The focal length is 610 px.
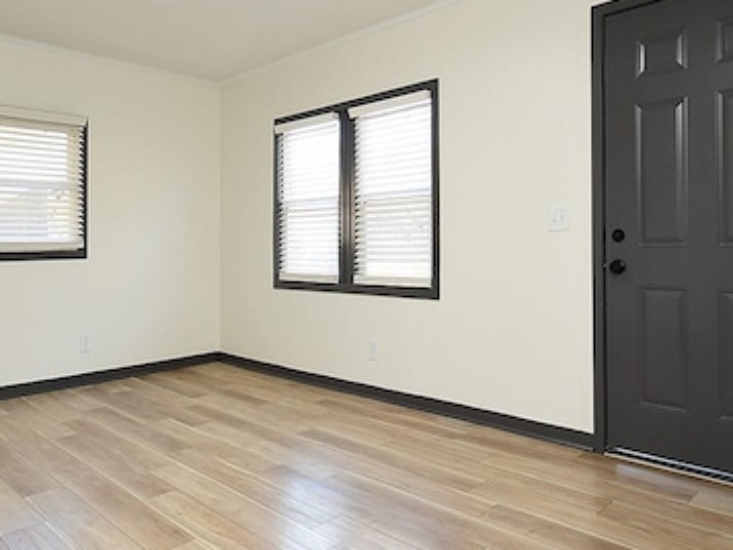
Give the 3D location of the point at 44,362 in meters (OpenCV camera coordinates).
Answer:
(-2.51, 0.66, 4.60)

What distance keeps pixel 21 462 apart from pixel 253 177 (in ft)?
10.0

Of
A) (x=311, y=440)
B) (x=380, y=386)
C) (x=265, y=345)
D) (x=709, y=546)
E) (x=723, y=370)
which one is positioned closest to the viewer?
(x=709, y=546)

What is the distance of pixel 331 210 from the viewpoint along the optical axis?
485cm

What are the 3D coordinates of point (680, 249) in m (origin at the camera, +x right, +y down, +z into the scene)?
(1.51, -0.15, 3.12)

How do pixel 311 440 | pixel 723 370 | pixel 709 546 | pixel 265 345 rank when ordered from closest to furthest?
1. pixel 709 546
2. pixel 723 370
3. pixel 311 440
4. pixel 265 345

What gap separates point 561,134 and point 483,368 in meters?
1.47

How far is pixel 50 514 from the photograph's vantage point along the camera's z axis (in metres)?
2.58

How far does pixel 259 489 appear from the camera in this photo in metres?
2.90

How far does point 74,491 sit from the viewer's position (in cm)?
282

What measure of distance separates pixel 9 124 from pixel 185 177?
1598mm

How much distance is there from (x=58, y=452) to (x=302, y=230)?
2506 mm

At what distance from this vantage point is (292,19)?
4.10 meters

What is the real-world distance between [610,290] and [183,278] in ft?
12.1

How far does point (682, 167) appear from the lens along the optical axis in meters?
3.06

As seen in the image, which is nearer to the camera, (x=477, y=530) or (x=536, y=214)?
(x=477, y=530)

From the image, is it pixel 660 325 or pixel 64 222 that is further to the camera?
pixel 64 222

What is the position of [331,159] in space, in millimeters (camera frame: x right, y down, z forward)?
(-299, -955, 4818)

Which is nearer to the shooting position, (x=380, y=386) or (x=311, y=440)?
(x=311, y=440)

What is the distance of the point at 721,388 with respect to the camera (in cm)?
305

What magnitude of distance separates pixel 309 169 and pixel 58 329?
2369 millimetres

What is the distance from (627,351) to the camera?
3.32 metres

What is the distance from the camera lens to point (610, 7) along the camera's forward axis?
318cm
